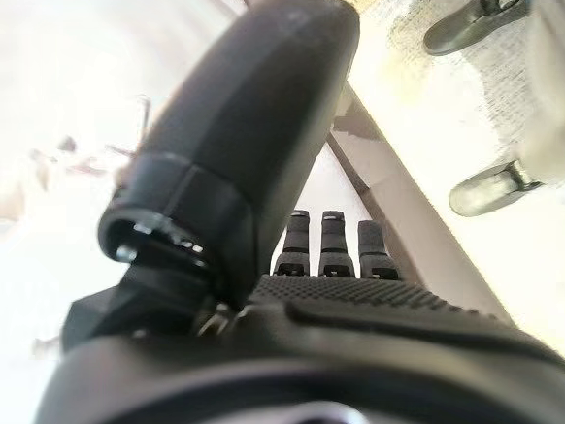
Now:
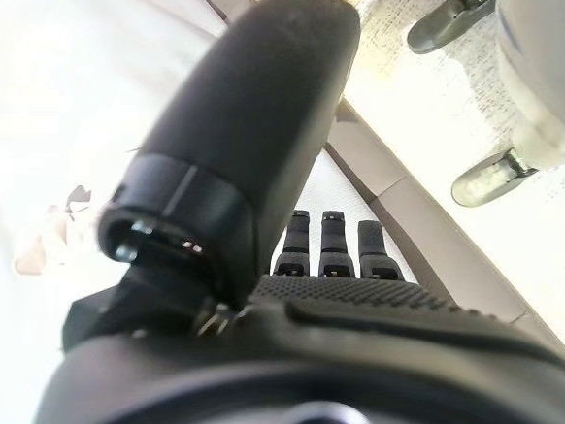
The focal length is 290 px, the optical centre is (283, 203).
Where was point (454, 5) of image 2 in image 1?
[475, 9]
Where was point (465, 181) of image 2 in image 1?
[463, 190]
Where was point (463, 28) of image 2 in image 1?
[481, 34]
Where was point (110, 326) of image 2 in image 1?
on the gripper
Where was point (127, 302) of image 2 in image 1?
on the gripper
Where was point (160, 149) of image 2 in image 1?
on the gripper
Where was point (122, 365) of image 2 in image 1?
on the gripper
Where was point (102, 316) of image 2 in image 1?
on the gripper
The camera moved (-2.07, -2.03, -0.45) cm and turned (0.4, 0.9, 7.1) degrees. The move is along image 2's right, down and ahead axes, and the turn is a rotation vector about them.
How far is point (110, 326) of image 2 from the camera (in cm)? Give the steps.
Match in image 1: it moves with the camera, so can't triangulate
Depth by eye ≈ 4.7 cm
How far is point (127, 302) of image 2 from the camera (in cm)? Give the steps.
Match in image 1: it moves with the camera, so can't triangulate
Depth by eye ≈ 4.7 cm
